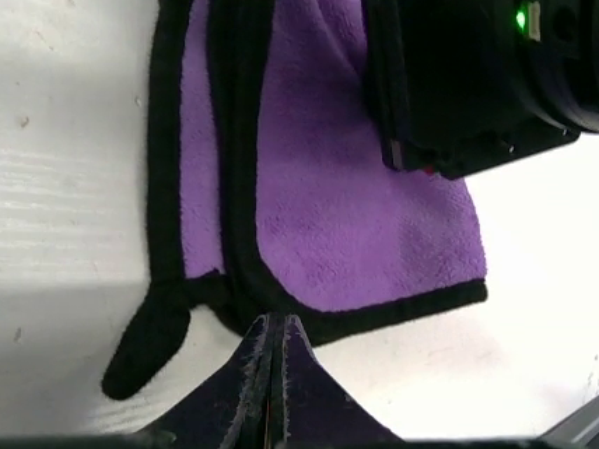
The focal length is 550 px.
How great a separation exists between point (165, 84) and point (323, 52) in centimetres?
6.7

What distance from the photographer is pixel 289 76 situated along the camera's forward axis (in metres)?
0.200

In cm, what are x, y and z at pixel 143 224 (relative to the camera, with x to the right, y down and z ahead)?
(-4.7, 0.0, 16.6)

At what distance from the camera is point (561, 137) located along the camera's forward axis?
0.162 meters

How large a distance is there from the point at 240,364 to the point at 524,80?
86mm

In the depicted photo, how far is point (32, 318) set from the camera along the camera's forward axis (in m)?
0.140

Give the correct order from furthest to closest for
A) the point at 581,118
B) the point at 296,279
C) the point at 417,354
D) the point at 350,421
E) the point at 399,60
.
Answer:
the point at 417,354, the point at 296,279, the point at 399,60, the point at 581,118, the point at 350,421

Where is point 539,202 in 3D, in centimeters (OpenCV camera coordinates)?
(17.6, -1.6, 39.6)

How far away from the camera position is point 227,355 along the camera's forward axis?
0.596ft

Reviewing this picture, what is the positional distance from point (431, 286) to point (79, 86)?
0.160 meters

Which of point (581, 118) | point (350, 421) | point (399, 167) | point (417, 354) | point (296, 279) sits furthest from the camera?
point (417, 354)

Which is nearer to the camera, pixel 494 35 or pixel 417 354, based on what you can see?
pixel 494 35

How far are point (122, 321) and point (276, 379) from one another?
7.5 centimetres

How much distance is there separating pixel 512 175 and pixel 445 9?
0.260 m

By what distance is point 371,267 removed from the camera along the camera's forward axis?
22.0 centimetres

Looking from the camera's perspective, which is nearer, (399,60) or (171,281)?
(399,60)

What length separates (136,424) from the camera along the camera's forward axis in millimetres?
157

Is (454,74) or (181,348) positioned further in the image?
(181,348)

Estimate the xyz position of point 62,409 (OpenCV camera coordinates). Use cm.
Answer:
(-6.2, 4.9, 14.3)

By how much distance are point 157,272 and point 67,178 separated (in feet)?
0.122

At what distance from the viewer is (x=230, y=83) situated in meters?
0.183

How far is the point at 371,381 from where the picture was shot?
0.235 metres

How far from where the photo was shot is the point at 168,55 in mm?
173
